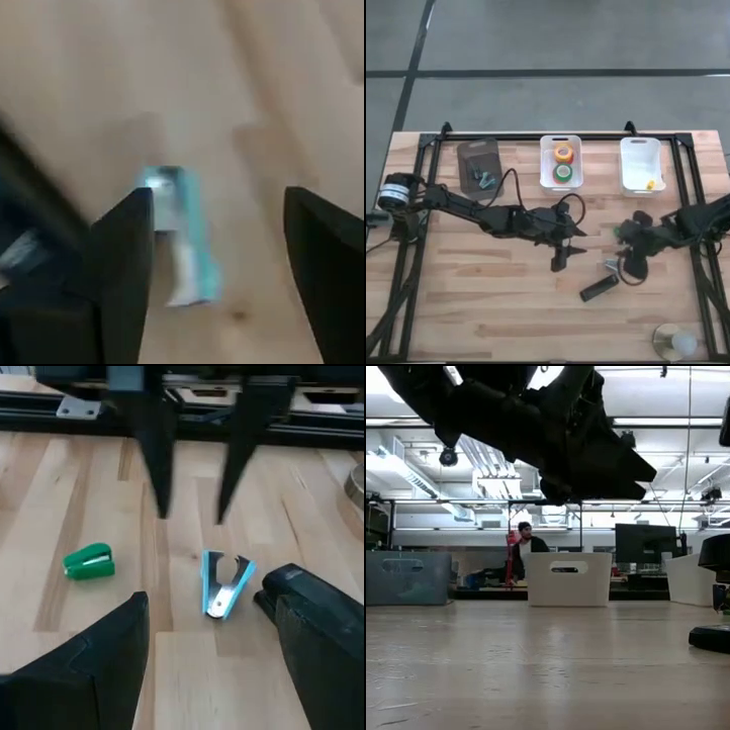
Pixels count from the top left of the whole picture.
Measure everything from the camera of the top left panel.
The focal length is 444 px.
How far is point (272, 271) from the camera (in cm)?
17.4
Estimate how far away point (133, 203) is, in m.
0.09
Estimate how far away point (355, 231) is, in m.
0.08
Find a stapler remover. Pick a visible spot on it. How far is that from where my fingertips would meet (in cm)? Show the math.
Where the fingertips would meet: pixel (228, 213), depth ≈ 10.9 cm
Stapler remover: pixel (182, 250), depth ≈ 15.7 cm
Ahead = object depth - fingertip depth = 15.7 - 10.9 = 4.8 cm
Right of the fingertips ≈ -1.1 cm
Down from the fingertips ≈ 2.1 cm
Distance = sqrt(ahead^2 + right^2 + down^2) = sqrt(4.8^2 + (-1.1)^2 + 2.1^2) = 5.4 cm
